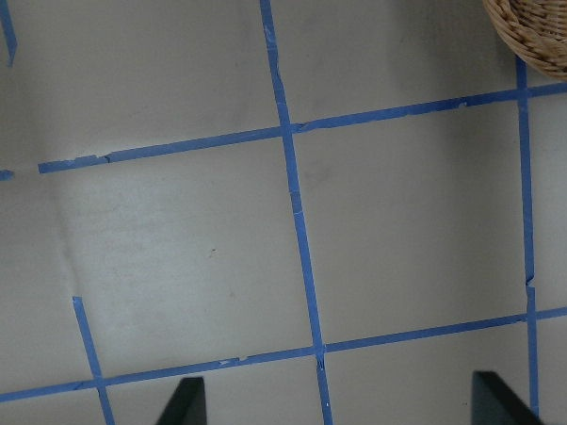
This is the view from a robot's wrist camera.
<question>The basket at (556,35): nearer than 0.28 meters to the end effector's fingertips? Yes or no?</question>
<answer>No</answer>
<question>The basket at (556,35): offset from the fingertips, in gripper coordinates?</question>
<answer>Right 0.224 meters, up 0.208 meters, forward 0.273 meters</answer>
